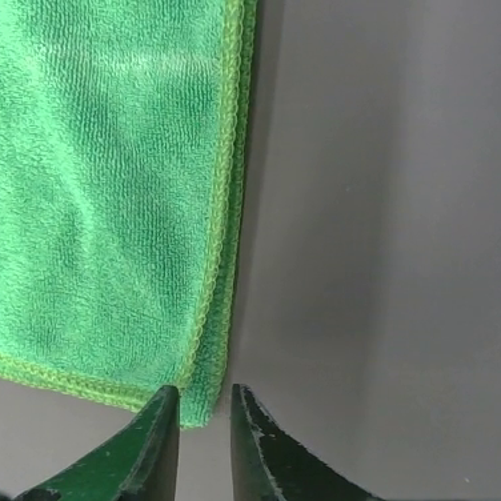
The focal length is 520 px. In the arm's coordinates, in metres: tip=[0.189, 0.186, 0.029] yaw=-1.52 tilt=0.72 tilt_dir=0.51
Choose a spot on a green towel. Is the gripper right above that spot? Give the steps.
Green towel: pixel (17, 169)
Where the gripper would land: (224, 376)
Error right in the image: about -0.071 m
Error up in the image: about 0.063 m
Image right, in the arm's axes = (cos(yaw), sin(yaw)) = (cos(-1.52), sin(-1.52)) = (0.051, -0.999)
Image up, in the arm's axes = (-sin(yaw), cos(yaw)) = (0.999, 0.051)
Move = error right * image right + error up * image up = -0.071 * (0.051, -0.999) + 0.063 * (0.999, 0.051) = (0.059, 0.074) m
Goal = tip + move = (0.189, 0.186) + (0.059, 0.074) = (0.248, 0.260) m
Length of the move = sqrt(0.059^2 + 0.074^2) = 0.095 m
Lined up (within 0.02 m)? 0.095 >= 0.02, so no
